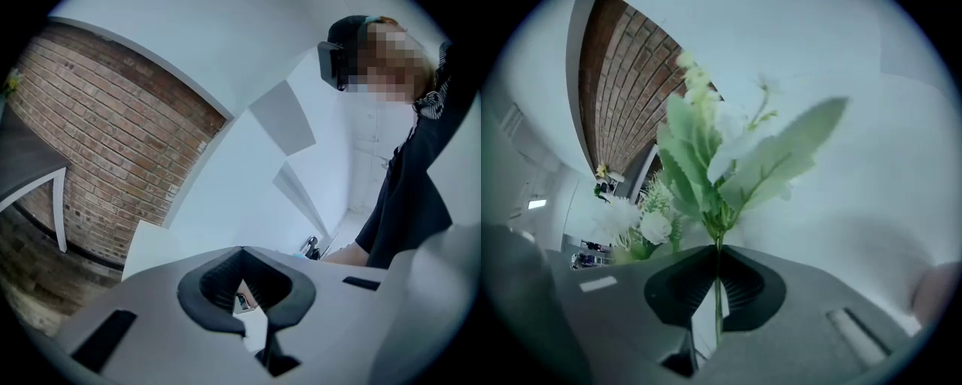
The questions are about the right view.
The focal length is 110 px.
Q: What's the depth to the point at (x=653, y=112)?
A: Depth: 54.1 centimeters.
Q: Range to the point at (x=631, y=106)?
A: Depth: 48.8 centimeters.
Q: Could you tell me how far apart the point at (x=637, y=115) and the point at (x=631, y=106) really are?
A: They're about 7.4 centimeters apart.
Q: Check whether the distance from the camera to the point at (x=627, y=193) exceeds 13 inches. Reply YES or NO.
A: YES.
